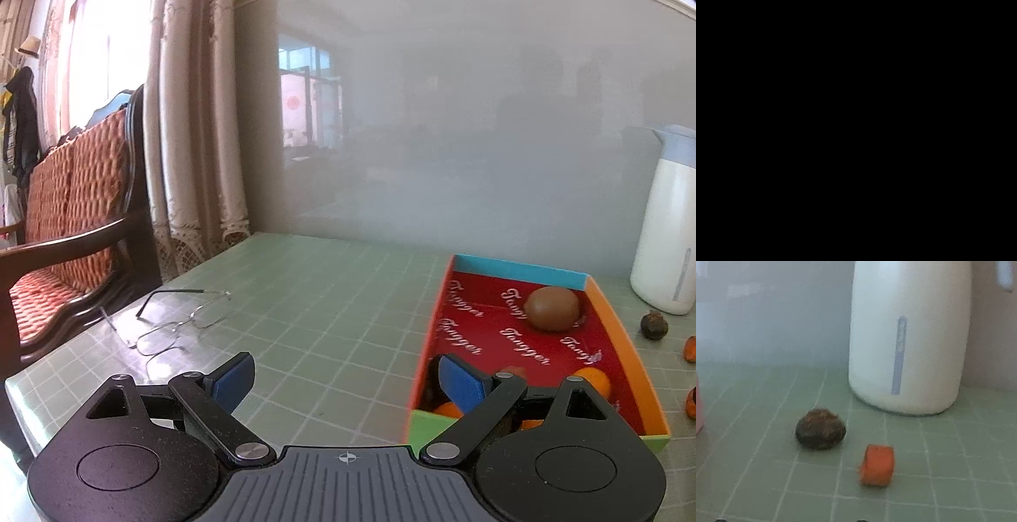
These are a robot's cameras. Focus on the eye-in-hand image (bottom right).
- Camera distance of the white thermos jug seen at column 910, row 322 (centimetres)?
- Estimated at 31.5 centimetres.
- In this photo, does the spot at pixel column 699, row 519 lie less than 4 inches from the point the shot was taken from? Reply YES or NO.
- NO
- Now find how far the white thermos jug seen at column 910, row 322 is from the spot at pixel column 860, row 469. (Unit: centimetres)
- Estimated: 14.9 centimetres.
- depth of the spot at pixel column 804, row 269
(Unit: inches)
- Around 16.9 inches.
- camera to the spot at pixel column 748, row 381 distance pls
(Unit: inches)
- It's roughly 16.2 inches from the lens.
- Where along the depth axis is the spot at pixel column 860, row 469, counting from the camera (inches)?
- I'd say 9.8 inches.
